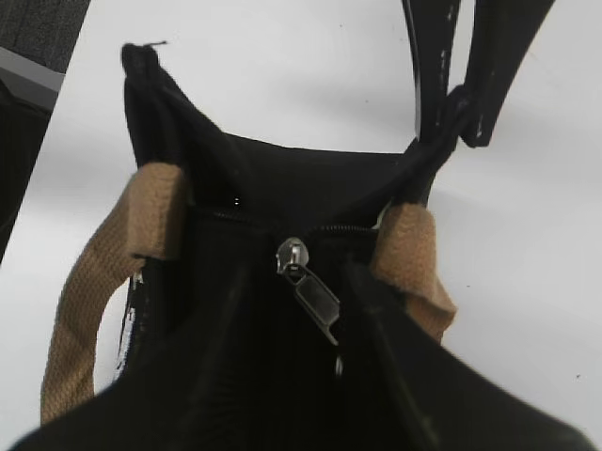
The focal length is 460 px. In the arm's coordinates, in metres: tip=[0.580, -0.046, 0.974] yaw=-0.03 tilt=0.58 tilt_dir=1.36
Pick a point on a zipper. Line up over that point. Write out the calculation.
Zipper: pixel (311, 282)
Going straight down, the gripper lands at: (298, 305)
Error right in the picture ≈ 0.004 m
Error up in the picture ≈ 0.006 m
Picture right, in the arm's axes = (cos(yaw), sin(yaw)) = (cos(-0.03), sin(-0.03)) = (1.000, -0.030)
Picture up, in the arm's axes = (-sin(yaw), cos(yaw)) = (0.030, 1.000)
Move = error right × picture right + error up × picture up = 0.004 × (1.000, -0.030) + 0.006 × (0.030, 1.000) = (0.004, 0.006) m
Target = tip + move = (0.580, -0.046) + (0.004, 0.006) = (0.584, -0.040) m
Distance to move = √(0.004² + 0.006²) = 0.007 m
Lined up before moving (within 0.02 m)? 0.007 < 0.02, so yes
